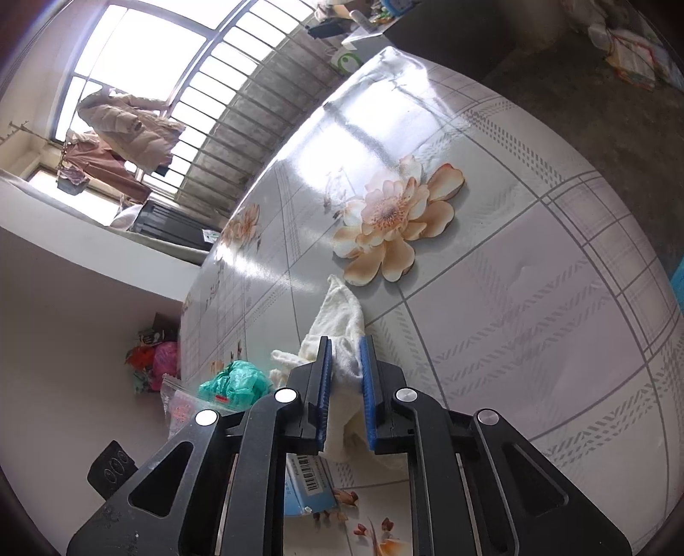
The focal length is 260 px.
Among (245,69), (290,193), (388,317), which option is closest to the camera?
(388,317)

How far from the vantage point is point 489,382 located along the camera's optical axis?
119 mm

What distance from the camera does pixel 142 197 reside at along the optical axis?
132.2cm

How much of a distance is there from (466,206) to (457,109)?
0.111 metres

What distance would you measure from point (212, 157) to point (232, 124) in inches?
13.62

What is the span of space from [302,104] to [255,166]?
68.9cm

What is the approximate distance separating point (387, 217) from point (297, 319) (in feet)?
0.418

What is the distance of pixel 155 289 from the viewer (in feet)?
3.345

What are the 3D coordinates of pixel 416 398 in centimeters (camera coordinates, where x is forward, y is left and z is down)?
(7.3, -2.0, 3.6)

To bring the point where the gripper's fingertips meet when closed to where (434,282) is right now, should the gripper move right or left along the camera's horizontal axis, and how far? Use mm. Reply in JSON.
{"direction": "right", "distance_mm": 52}

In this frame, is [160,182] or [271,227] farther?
[160,182]

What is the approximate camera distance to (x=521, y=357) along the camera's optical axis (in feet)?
0.365

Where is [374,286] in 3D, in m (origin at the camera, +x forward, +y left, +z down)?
(0.195, -0.018, 0.004)

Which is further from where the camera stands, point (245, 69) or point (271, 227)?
point (245, 69)

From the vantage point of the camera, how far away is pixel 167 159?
54.26 inches

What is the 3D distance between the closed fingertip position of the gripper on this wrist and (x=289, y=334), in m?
0.136

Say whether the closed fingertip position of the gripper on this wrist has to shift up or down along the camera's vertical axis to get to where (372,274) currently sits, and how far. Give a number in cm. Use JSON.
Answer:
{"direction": "up", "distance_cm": 4.1}

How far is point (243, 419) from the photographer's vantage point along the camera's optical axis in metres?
0.067

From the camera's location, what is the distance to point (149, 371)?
1004 millimetres

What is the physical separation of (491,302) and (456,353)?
0.035 m

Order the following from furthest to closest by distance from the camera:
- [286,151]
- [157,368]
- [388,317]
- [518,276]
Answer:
[157,368], [286,151], [388,317], [518,276]

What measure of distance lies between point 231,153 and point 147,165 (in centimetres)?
84.6

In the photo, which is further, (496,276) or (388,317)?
(388,317)

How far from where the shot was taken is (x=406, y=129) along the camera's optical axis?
219 mm

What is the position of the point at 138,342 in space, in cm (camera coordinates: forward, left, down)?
(110.9, 121.5, 35.0)

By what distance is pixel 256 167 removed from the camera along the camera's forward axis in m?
2.111

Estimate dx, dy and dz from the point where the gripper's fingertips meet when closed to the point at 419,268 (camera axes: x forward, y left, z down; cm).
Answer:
(4.3, -4.5, -4.5)
